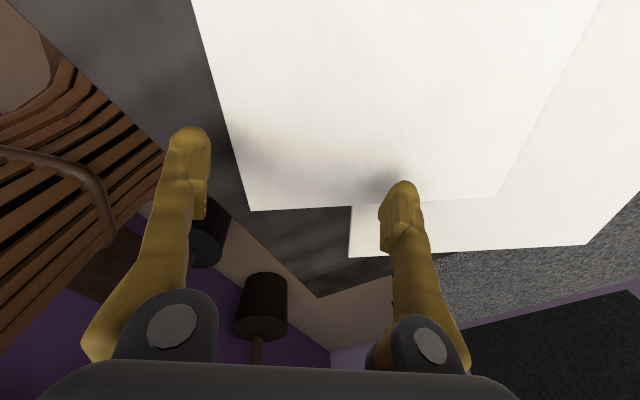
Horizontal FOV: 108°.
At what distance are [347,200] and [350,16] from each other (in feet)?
0.339

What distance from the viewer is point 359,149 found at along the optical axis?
5.60 inches

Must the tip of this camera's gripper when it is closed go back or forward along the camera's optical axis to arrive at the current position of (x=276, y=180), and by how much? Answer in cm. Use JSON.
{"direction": "forward", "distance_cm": 1.8}

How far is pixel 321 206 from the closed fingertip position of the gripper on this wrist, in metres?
0.039

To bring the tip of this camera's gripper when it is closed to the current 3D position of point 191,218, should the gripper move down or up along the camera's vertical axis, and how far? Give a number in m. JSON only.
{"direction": "down", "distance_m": 0.021}

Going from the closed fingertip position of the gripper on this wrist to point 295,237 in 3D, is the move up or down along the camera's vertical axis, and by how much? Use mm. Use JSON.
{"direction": "down", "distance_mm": 45}

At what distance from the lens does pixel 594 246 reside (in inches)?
22.77

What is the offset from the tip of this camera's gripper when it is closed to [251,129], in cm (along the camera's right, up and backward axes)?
(-3.0, 2.6, 0.3)

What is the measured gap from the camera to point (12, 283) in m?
0.318

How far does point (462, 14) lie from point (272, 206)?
0.477 ft

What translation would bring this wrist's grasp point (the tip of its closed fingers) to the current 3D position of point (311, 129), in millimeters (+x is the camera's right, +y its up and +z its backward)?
(4, 27, 2)

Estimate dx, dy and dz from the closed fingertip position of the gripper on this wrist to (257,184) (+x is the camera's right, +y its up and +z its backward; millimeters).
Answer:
(-33, -3, -19)

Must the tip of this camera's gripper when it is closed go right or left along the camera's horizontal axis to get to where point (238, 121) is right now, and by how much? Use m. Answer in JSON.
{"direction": "left", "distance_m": 0.036}

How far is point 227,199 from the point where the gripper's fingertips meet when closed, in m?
0.067

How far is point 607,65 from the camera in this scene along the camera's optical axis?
0.400 feet

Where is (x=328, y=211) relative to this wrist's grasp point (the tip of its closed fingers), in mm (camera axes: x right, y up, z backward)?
(15, -22, -43)

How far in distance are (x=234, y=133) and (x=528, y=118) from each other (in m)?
0.170

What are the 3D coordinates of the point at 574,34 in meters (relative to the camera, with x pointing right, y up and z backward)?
(0.122, 0.079, -0.111)

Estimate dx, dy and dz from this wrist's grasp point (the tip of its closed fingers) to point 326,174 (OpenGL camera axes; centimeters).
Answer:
(1.3, 0.3, -1.7)

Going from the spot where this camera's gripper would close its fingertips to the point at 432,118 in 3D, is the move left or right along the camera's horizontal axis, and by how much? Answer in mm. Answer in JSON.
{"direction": "right", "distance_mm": 73}
